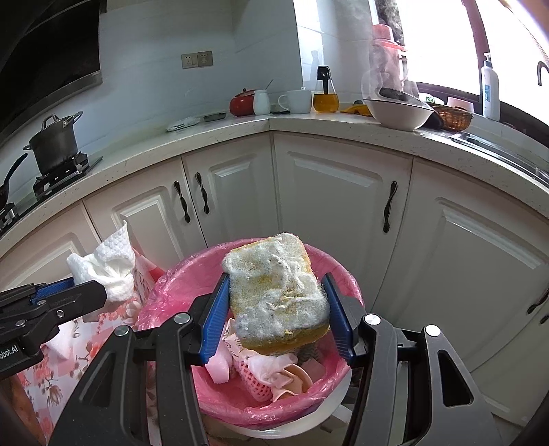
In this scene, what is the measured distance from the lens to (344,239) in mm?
586

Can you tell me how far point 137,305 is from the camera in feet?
0.965

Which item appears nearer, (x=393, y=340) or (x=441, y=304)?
(x=393, y=340)

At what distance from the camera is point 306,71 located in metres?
0.669

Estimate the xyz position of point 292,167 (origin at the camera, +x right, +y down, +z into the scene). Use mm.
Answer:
(52, -184, 637)

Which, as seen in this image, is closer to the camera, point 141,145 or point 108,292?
point 108,292

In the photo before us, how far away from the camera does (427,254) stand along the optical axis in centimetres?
38.1

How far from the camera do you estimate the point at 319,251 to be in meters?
0.267

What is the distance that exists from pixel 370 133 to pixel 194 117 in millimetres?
930

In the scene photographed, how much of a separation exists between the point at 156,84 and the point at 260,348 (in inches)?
45.45

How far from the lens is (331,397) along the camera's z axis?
263 millimetres

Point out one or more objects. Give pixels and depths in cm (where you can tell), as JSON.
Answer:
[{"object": "steaming white bowl", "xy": [399, 110], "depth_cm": 28.4}, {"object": "dark stockpot", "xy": [55, 144]}, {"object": "speckled countertop", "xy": [240, 132], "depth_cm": 54.7}, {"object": "gas hob", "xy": [65, 175]}, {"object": "oil bottle", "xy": [325, 93], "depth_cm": 61.7}, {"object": "red lidded pot", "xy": [242, 102], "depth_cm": 82.8}]

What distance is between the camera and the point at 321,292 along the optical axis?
10.3 centimetres

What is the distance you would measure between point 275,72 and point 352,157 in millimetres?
625

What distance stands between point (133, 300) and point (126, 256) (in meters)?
0.261

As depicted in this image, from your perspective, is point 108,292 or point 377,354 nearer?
point 377,354

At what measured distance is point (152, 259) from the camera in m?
0.549

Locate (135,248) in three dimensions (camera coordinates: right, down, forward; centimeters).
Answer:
(-39.7, 6.1, 50.2)
